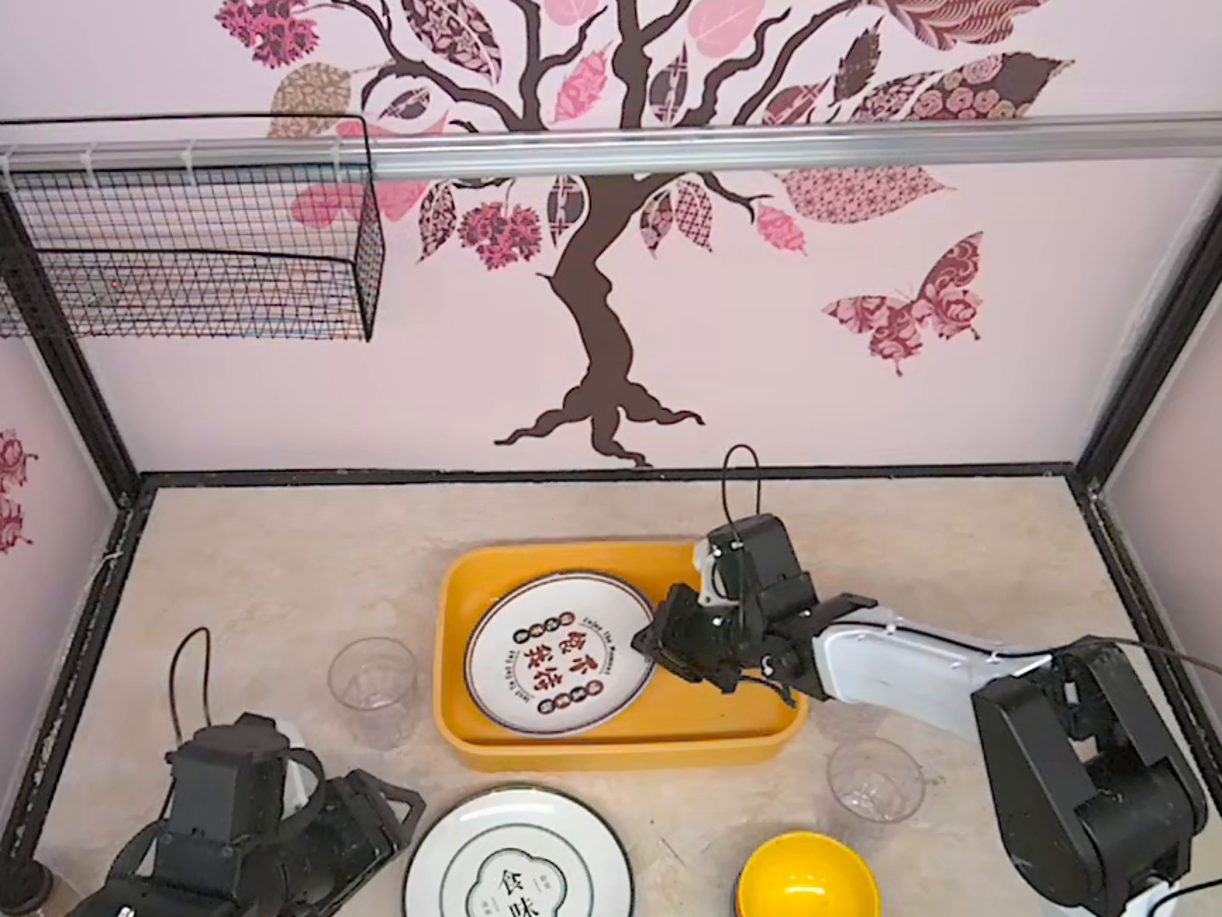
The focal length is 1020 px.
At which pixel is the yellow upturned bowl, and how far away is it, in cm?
(807, 907), 87.3 cm
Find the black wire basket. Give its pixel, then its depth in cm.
(10, 257), 98.8 cm
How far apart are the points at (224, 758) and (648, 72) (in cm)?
69.7
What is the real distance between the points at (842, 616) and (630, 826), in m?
0.325
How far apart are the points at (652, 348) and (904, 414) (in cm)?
31.7
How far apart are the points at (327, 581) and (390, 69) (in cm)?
53.3
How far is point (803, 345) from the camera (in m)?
1.158
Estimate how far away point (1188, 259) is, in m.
1.044
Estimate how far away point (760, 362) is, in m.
1.186
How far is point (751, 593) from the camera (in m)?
0.809
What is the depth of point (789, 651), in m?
0.763
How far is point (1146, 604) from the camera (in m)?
1.176
